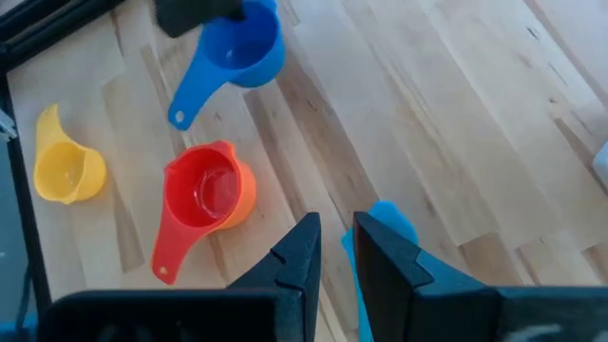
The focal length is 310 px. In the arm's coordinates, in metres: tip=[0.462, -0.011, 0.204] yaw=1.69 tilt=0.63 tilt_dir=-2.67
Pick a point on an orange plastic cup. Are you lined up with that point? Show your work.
Orange plastic cup: at (210, 180)
Spot straight below the gripper: (371, 236)
Offset right in the picture ≈ -0.170 m
Offset up in the picture ≈ 0.060 m
Picture right, in the arm's axes = (cos(yaw), sin(yaw)) = (cos(1.69), sin(1.69)) = (-0.119, 0.993)
Picture up, in the arm's axes = (-sin(yaw), cos(yaw)) = (-0.993, -0.119)
Move = offset right × picture right + offset up × picture up = -0.170 × (-0.119, 0.993) + 0.060 × (-0.993, -0.119) = (-0.039, -0.176) m
Target = tip + move = (0.462, -0.011) + (-0.039, -0.176) = (0.423, -0.187) m
Length of the move = √((-0.039)² + (-0.176)²) = 0.180 m
Lined up (within 0.02 m)? 0.180 ≥ 0.02, so no
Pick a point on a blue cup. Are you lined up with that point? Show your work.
Blue cup: at (239, 56)
Spot straight below the gripper: (371, 236)
Offset right in the picture ≈ -0.109 m
Offset up in the picture ≈ 0.163 m
Picture right, in the arm's axes = (cos(yaw), sin(yaw)) = (cos(1.69), sin(1.69)) = (-0.119, 0.993)
Picture up, in the arm's axes = (-sin(yaw), cos(yaw)) = (-0.993, -0.119)
Move = offset right × picture right + offset up × picture up = -0.109 × (-0.119, 0.993) + 0.163 × (-0.993, -0.119) = (-0.149, -0.128) m
Target = tip + move = (0.462, -0.011) + (-0.149, -0.128) = (0.313, -0.139) m
Length of the move = √((-0.149)² + (-0.128)²) = 0.196 m
Lined up (within 0.02 m)? 0.196 ≥ 0.02, so no
